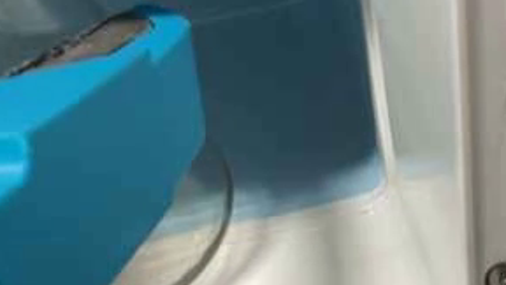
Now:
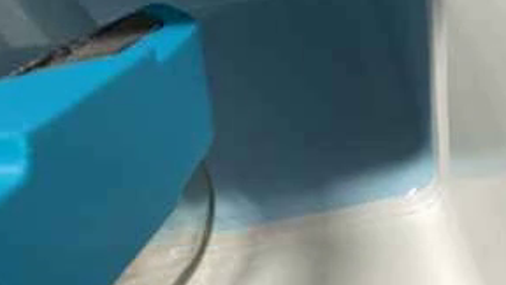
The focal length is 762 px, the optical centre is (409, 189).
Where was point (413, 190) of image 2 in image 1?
[371, 189]
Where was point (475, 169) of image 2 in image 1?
[411, 163]
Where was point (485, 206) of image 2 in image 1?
[421, 197]
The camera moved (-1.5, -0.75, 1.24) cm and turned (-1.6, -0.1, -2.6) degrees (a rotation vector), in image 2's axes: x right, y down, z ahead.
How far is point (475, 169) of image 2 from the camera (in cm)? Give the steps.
Match in image 1: (411, 163)
Lens distortion: small
Without the rotation = (411, 163) rotated by (1.6, 0.1, 2.6) degrees = (414, 142)
Parallax in x = 414 - 475 = -61 px
Pixels from centre = 414 - 409 = 5 px
Depth = (focal length × move right - pixels from centre × move ahead) / parallax = (762 × (-1.5) - 5 × 1.24) / (-61) = (-1143 - 6.2) / (-61) = -1149.2 / (-61) = 18.8 cm
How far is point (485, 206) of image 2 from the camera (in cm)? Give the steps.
Match in image 1: (421, 197)
Lens distortion: small
Without the rotation = (421, 197) rotated by (1.6, 0.1, 2.6) degrees = (422, 176)
Parallax in x = 422 - 485 = -63 px
Pixels from centre = 422 - 409 = 13 px
Depth = (focal length × move right - pixels from centre × move ahead) / parallax = (762 × (-1.5) - 13 × 1.24) / (-63) = (-1143 - 16.12) / (-63) = -1159.12 / (-63) = 18.4 cm
